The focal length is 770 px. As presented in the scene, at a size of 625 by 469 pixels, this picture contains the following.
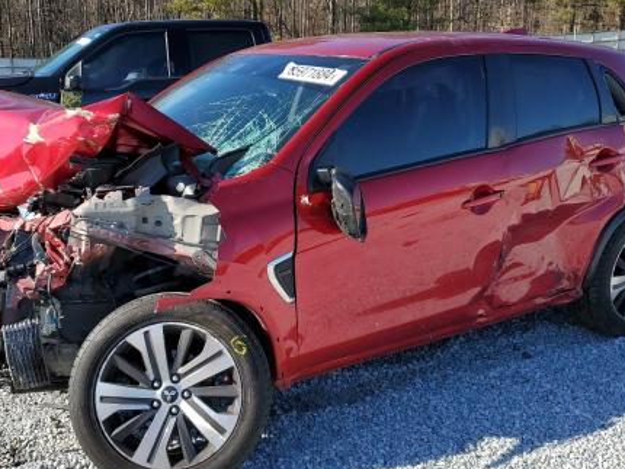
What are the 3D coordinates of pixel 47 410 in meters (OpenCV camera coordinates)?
(-1.28, 0.85, 3.62)

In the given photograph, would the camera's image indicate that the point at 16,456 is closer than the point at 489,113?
Yes

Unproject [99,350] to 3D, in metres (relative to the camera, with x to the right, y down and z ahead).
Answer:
(-0.82, 0.45, 2.90)

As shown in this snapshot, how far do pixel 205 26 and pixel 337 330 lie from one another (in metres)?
7.49

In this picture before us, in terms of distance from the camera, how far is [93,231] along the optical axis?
114 inches

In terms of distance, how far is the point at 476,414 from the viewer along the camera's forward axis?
372 centimetres

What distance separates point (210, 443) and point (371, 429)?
0.85 m

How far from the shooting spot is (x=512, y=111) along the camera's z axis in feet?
13.3

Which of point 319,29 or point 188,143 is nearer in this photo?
point 188,143

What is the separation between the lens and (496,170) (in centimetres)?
387

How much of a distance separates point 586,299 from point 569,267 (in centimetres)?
32

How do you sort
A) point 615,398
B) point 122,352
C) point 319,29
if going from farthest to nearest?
point 319,29 → point 615,398 → point 122,352

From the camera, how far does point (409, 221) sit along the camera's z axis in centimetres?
355

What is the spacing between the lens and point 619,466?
10.9 ft

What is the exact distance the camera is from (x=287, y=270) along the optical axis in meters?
3.21

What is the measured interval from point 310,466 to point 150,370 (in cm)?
81

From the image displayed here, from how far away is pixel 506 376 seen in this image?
4.13 meters

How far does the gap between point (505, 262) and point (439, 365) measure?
703 millimetres

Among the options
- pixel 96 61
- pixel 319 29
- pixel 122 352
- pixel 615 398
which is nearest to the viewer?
pixel 122 352

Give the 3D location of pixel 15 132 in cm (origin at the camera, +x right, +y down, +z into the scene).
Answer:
(-130, -45, 334)

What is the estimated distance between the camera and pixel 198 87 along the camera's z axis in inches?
174

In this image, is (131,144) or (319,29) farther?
(319,29)

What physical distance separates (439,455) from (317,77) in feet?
5.99
